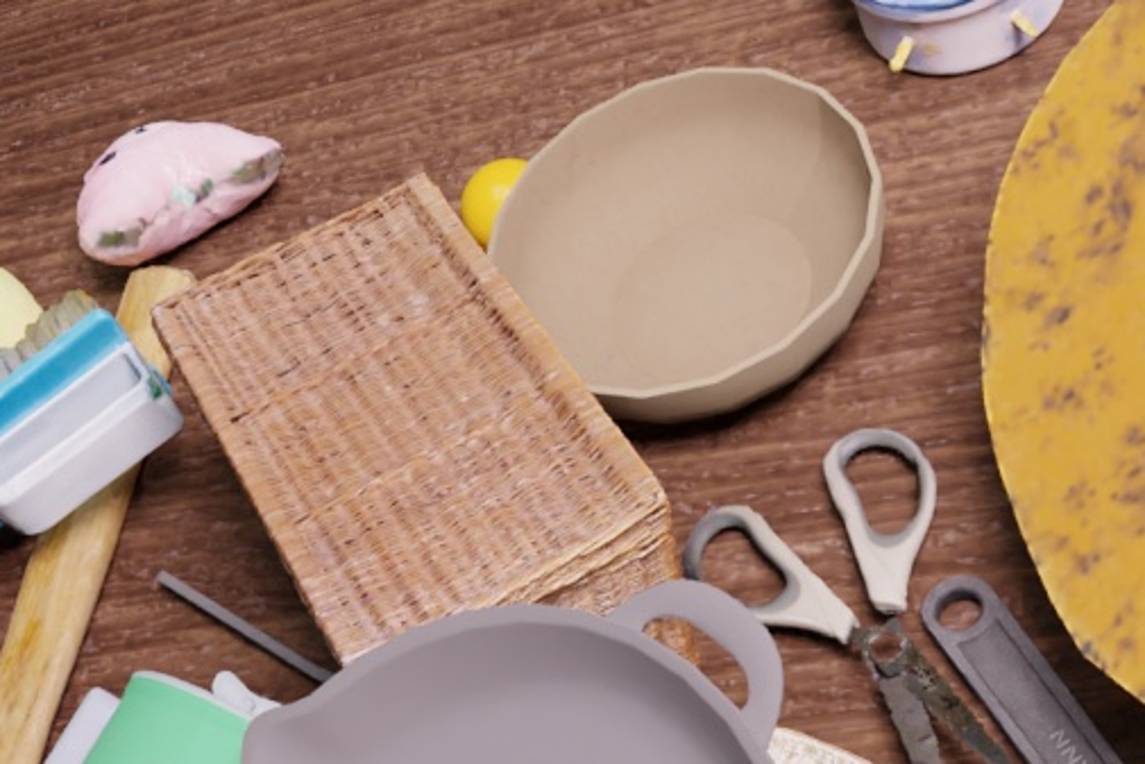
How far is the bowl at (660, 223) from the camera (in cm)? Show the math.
Opposite edges: (487, 248), (881, 248)
Actual span ≈ 14.9 cm
Span in the image = 881 - 487 = 394 px
Focal length ≈ 2080 px
Distance = focal length × actual span / span in the image = 2080 × 14.9 / 394 = 78.7 cm
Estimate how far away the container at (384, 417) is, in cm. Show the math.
Opposite edges: (370, 199), (595, 612)
Actual span ≈ 16.5 cm
Span in the image = √((595 - 370)² + (612 - 199)²) = 470 px
Distance = focal length × actual span / span in the image = 2080 × 16.5 / 470 = 73.0 cm
